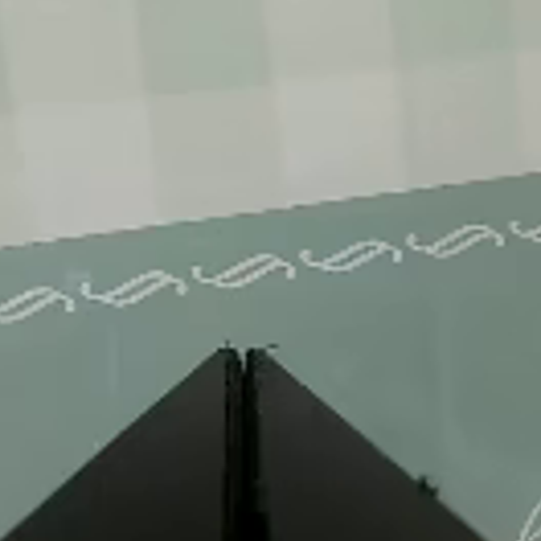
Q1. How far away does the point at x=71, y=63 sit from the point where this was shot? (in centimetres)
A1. Around 29.0 centimetres.

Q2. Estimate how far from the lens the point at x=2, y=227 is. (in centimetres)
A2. 29.7 centimetres, roughly.

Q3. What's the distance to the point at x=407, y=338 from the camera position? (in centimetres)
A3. 32.6 centimetres or so.

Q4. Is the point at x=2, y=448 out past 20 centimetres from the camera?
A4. Yes

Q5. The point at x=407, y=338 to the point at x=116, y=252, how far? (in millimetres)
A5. The distance is about 99 millimetres.

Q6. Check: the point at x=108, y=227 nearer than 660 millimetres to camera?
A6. Yes

